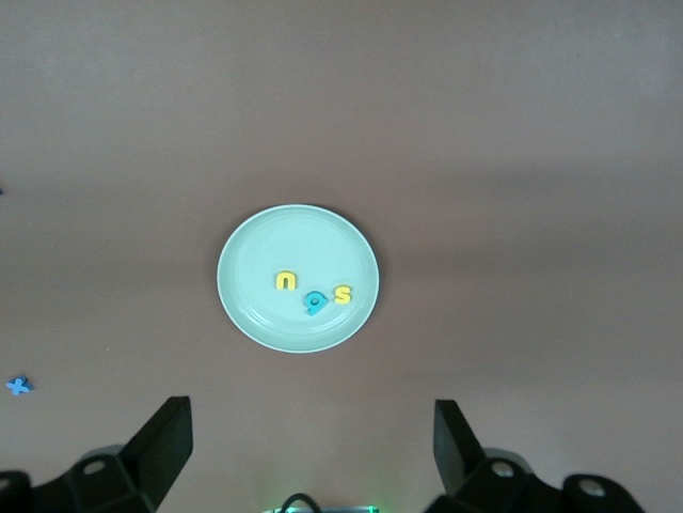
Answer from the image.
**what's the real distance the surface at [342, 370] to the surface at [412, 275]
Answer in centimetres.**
17.0 cm

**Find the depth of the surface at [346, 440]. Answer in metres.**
0.625 m

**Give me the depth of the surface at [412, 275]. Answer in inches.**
21.0 in

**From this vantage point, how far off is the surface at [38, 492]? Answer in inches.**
4.1 in

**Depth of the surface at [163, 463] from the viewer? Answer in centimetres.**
12.6 cm

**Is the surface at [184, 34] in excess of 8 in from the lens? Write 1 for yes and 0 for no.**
1

